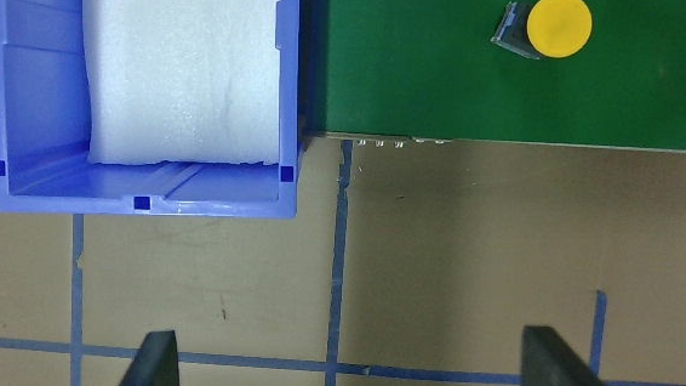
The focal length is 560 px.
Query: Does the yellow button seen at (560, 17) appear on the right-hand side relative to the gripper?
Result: yes
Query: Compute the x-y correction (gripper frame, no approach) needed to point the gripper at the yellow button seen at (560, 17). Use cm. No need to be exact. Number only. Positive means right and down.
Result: [17, -12]
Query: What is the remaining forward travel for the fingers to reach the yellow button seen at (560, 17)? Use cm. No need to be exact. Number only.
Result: 24
